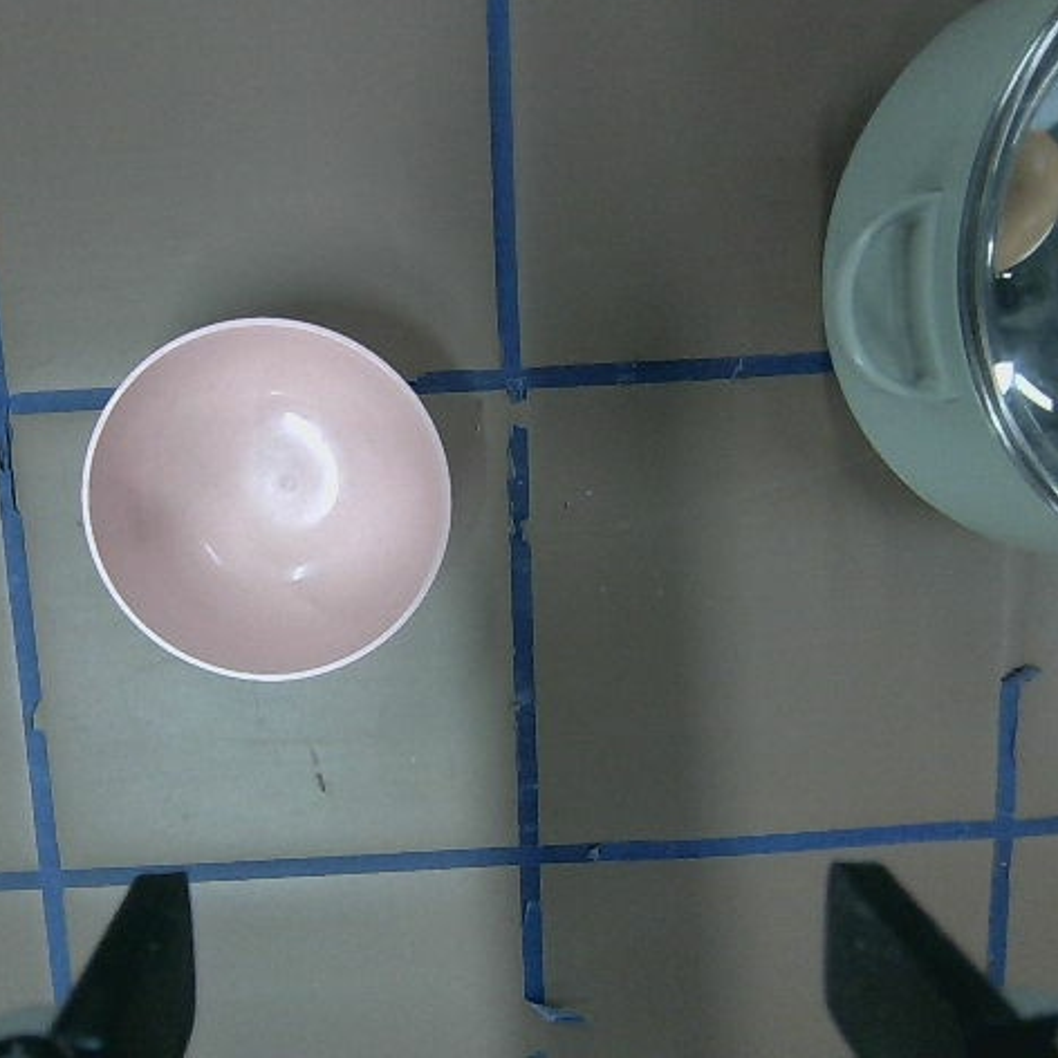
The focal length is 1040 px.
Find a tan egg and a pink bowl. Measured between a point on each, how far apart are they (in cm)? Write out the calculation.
Tan egg: at (1038, 171), depth: about 39.5 cm
Pink bowl: at (267, 476), depth: about 47.9 cm
Gap in the image plane: about 32.8 cm
Depth gap = 47.9 - 39.5 = 8.4 cm
Distance = sqrt(gap in the image plane^2 + depth gap^2) = sqrt(32.8^2 + 8.4^2) = 33.9 cm
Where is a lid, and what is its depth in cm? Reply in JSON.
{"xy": [1045, 279], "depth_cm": 43.9}
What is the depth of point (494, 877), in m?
0.519
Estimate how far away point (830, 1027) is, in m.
0.535
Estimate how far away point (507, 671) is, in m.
0.502
